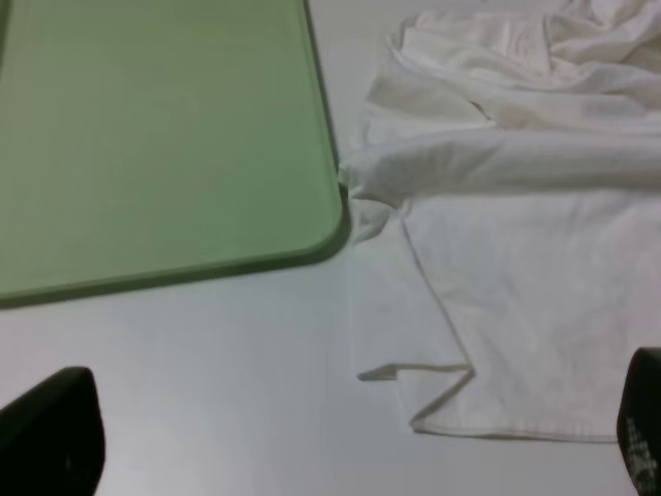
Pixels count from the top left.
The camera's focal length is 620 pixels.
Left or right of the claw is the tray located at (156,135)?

I'm going with left.

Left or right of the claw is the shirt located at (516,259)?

I'm going with right.

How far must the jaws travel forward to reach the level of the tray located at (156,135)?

That'd be 35.6 centimeters.

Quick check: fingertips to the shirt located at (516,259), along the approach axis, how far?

Looks like 27.6 centimeters.

